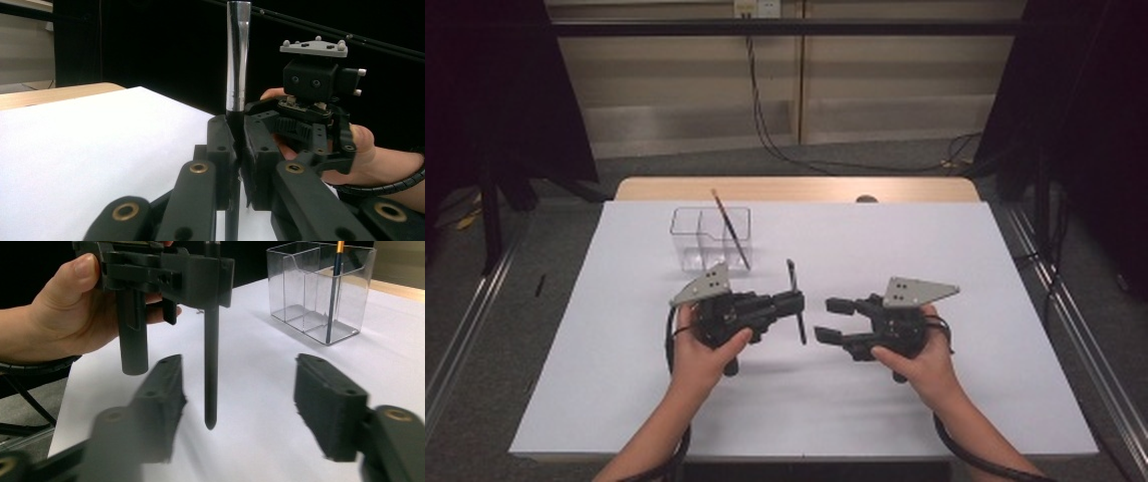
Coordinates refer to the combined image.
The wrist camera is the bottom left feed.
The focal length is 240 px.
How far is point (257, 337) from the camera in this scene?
0.330 metres

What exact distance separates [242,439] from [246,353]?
0.130 metres

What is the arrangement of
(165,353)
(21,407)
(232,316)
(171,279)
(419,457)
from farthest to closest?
(21,407) > (232,316) > (165,353) > (171,279) > (419,457)

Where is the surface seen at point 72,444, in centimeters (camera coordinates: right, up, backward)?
(-13.5, -8.0, -23.3)

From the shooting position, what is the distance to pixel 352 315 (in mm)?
272

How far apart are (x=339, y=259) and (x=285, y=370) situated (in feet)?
0.481

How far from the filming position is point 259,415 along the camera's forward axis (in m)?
0.217

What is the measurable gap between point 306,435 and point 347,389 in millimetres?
131

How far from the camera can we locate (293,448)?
183mm

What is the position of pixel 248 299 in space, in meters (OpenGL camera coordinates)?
(0.070, 0.120, -0.452)

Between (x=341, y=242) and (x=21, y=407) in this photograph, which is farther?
(x=21, y=407)

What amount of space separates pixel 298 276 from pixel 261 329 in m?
0.092

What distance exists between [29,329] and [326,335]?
29.9cm

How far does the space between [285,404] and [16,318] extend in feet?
0.800

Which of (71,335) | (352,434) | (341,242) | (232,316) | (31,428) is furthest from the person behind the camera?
(31,428)

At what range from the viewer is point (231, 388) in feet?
0.832

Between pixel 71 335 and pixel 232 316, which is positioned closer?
pixel 71 335

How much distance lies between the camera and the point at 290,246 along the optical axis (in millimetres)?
333

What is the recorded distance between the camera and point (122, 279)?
133 mm

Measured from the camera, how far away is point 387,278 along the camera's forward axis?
134.2 centimetres

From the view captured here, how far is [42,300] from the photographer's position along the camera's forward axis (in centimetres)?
17.6

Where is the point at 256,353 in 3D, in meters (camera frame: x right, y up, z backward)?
(0.056, 0.010, -0.298)

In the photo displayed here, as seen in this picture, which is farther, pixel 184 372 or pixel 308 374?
pixel 184 372
